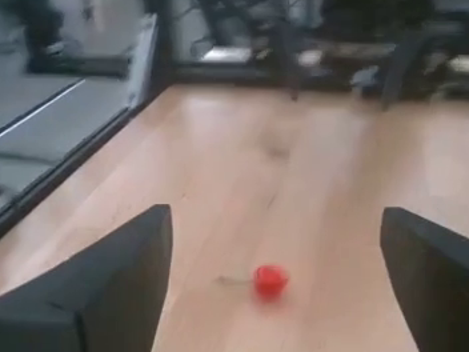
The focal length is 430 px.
<question>To pick up the red cherry, how wide is it across?</question>
<answer>about 0.9 inches</answer>
<question>What depth would a depth sensor at the camera report for the red cherry?</question>
<answer>about 12.3 inches</answer>
